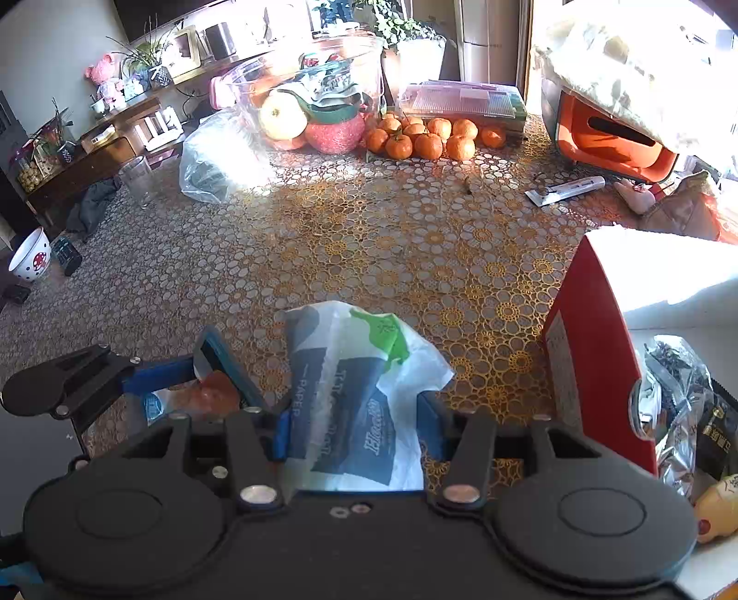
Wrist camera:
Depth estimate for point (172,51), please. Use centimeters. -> roughly 122.7 cm
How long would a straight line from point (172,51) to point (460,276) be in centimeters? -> roughly 200.9 cm
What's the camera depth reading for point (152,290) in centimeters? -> roughly 35.5 cm
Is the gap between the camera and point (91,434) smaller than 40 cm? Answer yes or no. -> yes
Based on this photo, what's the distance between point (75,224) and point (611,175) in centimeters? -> roughly 88.7 cm
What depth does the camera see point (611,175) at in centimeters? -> roughly 33.7 cm
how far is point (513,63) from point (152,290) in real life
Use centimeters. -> roughly 156.3 cm
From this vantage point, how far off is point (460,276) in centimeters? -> roughly 29.7 cm
